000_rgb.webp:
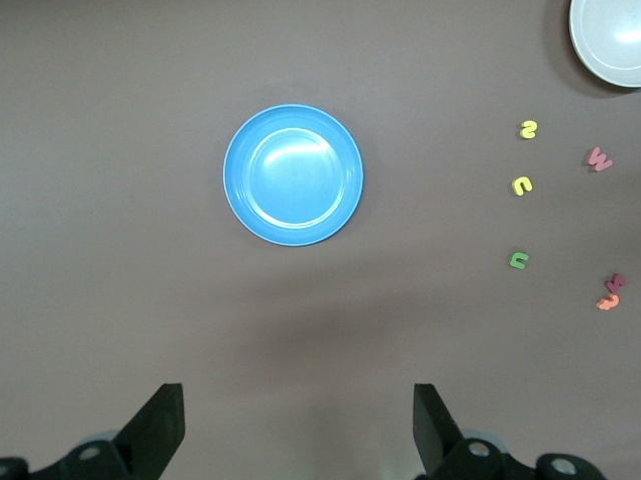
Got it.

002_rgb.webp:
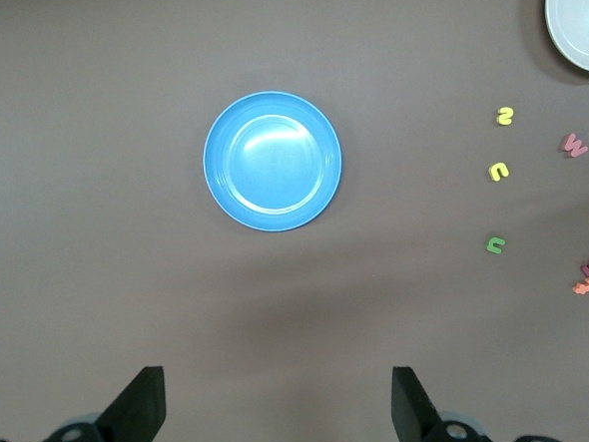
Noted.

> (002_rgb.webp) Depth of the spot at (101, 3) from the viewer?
~54.9 centimetres
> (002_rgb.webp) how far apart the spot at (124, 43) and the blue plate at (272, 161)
~26.6 centimetres
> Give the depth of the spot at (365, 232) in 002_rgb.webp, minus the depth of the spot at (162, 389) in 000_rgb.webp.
44.8 centimetres
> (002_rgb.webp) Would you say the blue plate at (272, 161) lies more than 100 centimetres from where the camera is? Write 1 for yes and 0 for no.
0
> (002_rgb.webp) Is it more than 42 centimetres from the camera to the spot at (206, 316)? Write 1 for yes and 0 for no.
1
